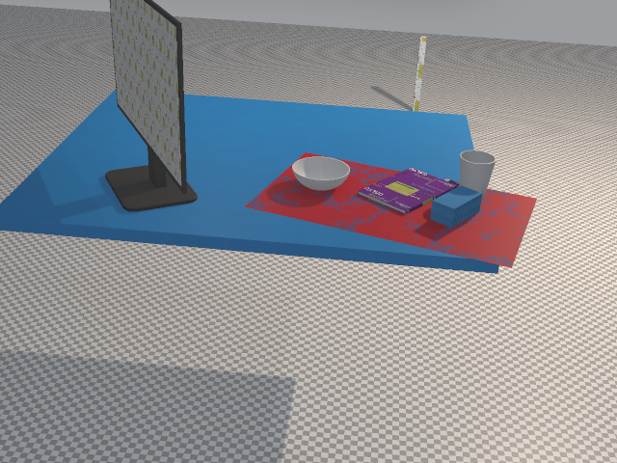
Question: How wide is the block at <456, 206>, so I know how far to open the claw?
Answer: Just about 0.2 ft.

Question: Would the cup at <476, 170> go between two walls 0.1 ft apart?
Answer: No

